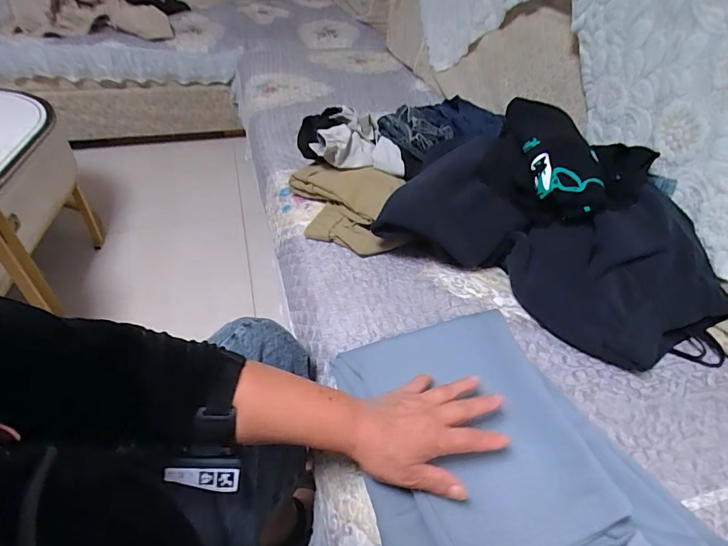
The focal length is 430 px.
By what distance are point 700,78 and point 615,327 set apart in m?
0.40

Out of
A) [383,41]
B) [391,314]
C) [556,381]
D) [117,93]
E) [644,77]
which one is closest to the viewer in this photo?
[556,381]

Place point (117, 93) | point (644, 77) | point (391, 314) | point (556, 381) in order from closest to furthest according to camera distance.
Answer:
point (556, 381)
point (391, 314)
point (644, 77)
point (117, 93)

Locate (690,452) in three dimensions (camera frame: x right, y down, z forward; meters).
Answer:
(0.365, 0.202, 0.478)

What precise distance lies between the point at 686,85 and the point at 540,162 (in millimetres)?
240

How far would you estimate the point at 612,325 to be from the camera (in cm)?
54.2

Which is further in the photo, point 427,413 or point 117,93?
point 117,93

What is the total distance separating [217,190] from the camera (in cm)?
159.8

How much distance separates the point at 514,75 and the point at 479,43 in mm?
207

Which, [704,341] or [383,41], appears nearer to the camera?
[704,341]

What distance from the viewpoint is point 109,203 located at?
135.9cm

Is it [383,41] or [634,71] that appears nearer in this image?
[634,71]

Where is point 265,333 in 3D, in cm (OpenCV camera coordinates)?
(-11.9, 7.3, 51.3)

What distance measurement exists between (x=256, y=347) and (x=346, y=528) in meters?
0.22

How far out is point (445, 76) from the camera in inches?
49.72

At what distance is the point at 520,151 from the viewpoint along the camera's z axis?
2.242ft

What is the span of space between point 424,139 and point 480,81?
37.6 cm

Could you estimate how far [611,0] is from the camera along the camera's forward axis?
73.6 cm

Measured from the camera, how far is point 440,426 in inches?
16.65

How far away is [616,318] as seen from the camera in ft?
1.76

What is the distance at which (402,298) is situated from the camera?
635 mm

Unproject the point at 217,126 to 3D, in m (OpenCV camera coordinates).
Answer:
(-0.588, -0.589, 1.717)

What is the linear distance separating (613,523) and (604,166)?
1.600ft
